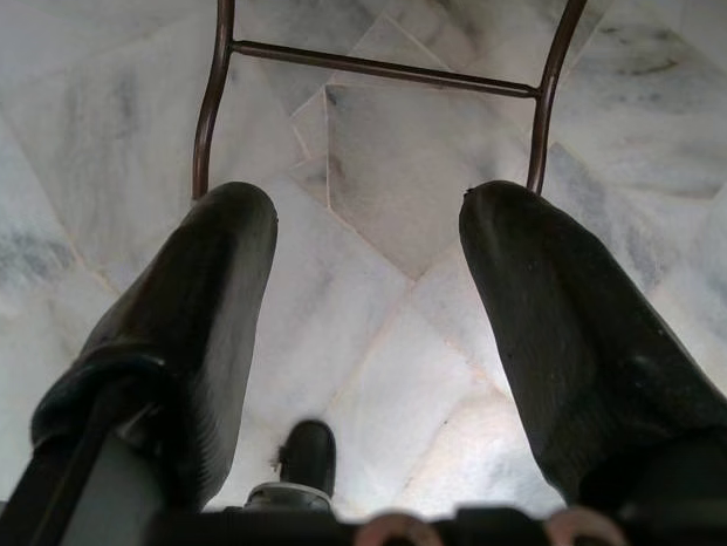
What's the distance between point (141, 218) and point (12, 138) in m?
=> 0.247 m
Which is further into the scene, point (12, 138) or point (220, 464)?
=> Point (12, 138)
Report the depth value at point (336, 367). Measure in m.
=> 0.655 m
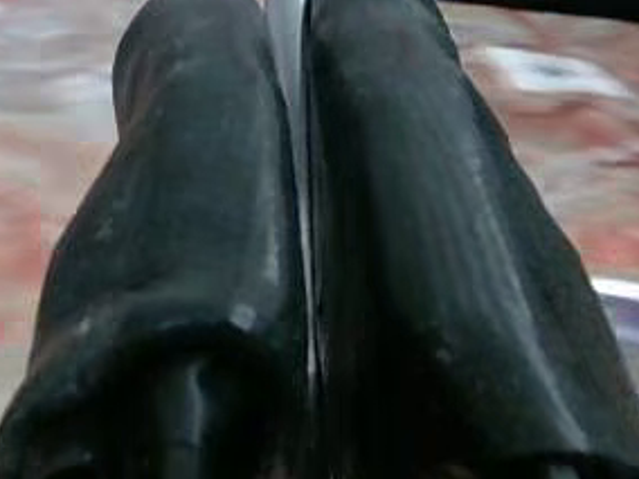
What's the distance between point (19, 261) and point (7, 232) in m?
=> 0.028 m
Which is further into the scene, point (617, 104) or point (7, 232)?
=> Point (617, 104)
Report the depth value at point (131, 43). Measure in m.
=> 0.099 m
